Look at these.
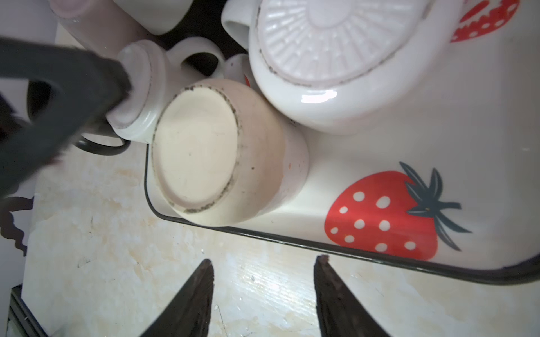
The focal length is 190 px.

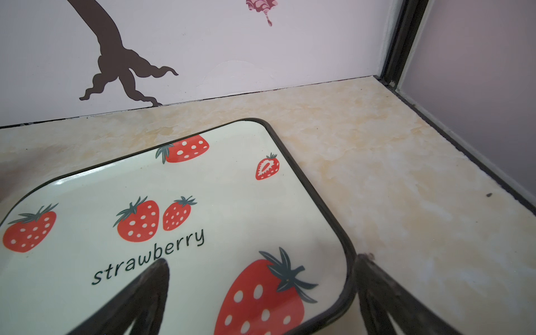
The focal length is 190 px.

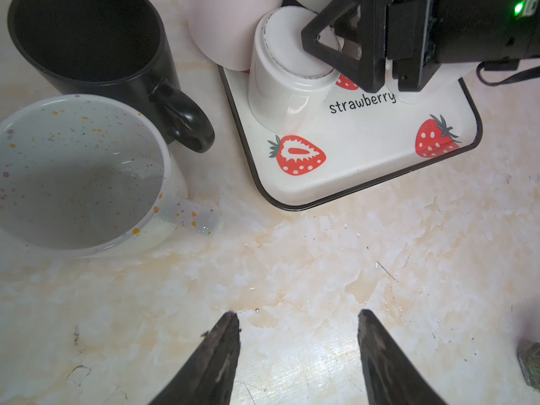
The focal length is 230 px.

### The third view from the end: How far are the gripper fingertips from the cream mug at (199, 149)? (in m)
0.067

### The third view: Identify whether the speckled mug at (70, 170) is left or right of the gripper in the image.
left

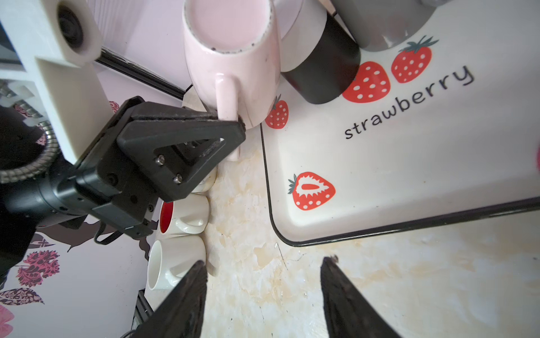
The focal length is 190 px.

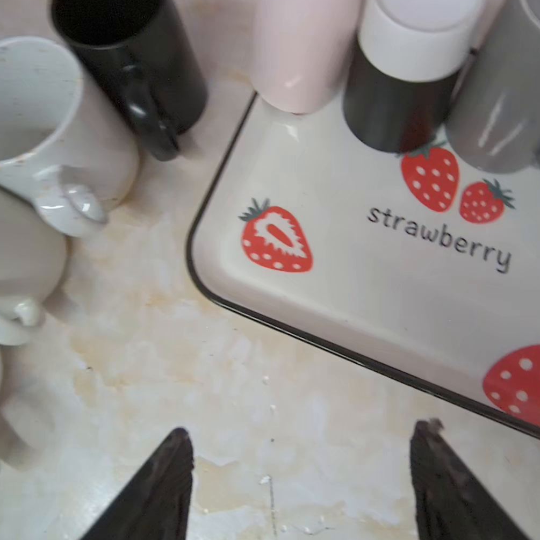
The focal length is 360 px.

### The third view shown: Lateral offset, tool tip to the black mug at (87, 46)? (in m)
0.160 left

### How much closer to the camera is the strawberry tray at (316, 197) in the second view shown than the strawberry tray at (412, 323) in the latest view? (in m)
0.058

